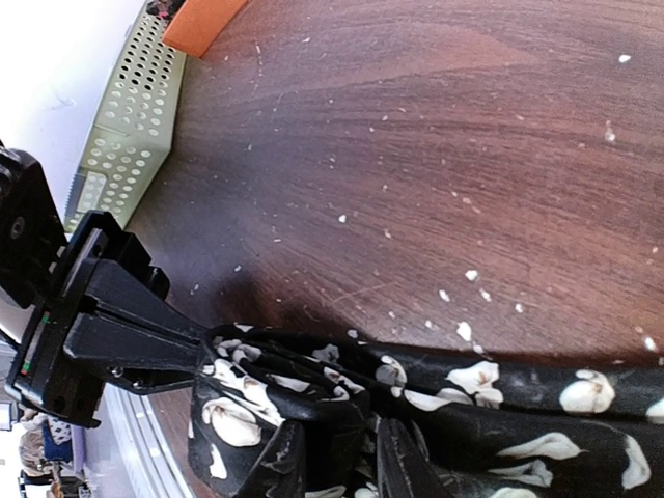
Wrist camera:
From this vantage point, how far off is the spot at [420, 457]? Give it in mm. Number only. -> 69
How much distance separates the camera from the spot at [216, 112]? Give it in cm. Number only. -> 24.4
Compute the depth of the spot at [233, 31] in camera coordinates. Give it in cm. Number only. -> 26.7
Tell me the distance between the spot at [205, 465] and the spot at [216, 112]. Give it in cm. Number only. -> 23.4
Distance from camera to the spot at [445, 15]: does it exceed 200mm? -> no
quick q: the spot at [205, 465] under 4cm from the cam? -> no
